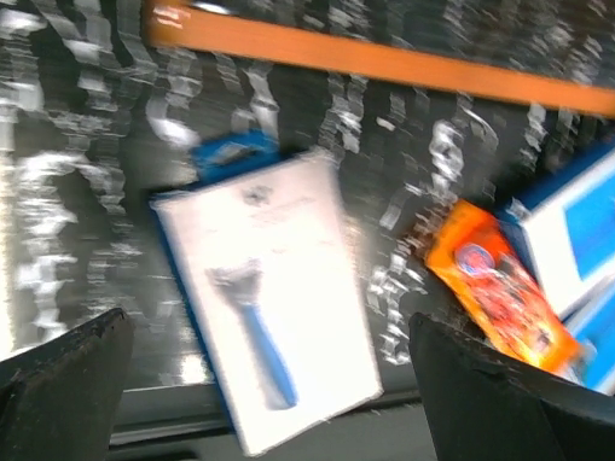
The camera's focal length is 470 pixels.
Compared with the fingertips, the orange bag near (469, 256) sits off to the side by 15.6 cm to the right.
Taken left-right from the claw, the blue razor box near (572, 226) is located 25.0 cm to the right.
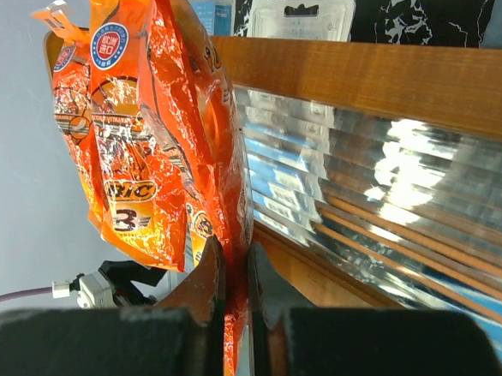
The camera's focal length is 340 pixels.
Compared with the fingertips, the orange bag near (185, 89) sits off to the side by 1.5 cm to the left.
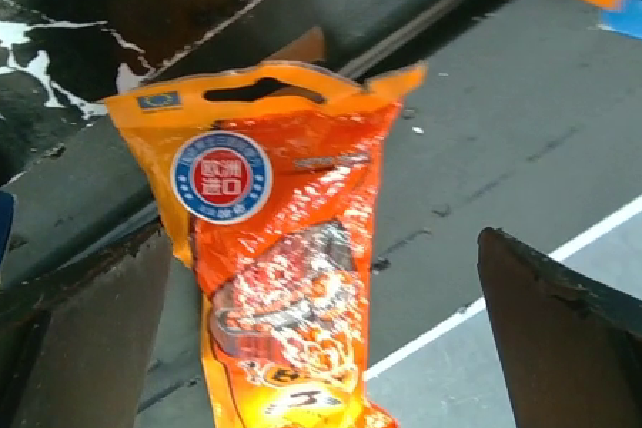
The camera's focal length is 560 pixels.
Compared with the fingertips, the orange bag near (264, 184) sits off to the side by 1.6 cm to the left.
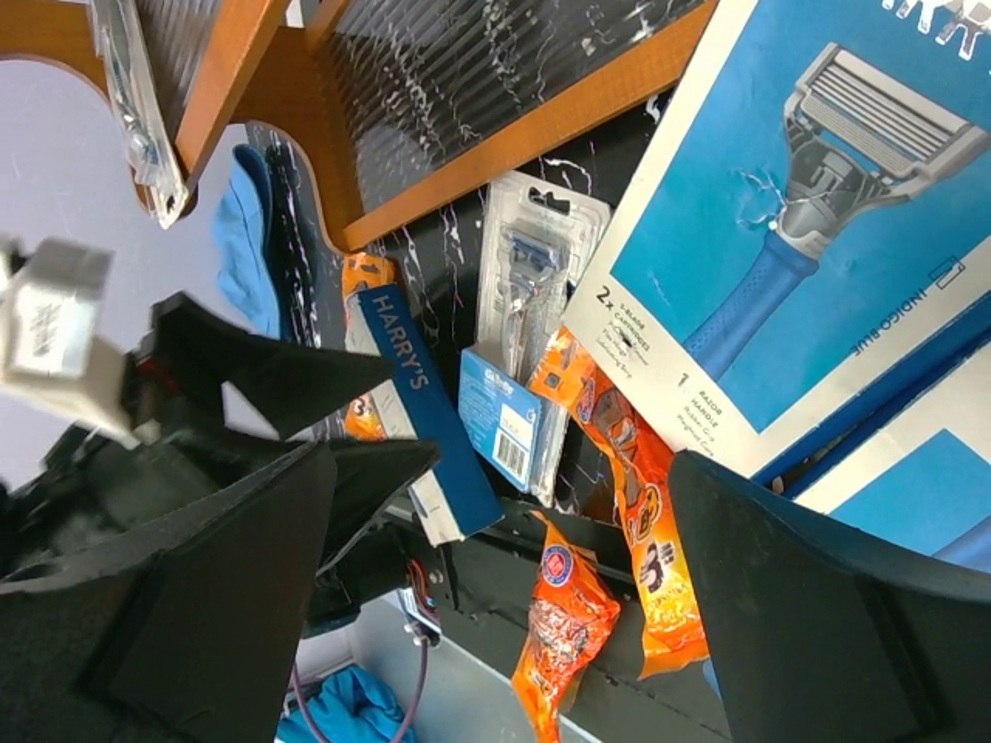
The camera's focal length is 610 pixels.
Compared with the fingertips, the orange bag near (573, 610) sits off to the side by 4.5 cm to the right.
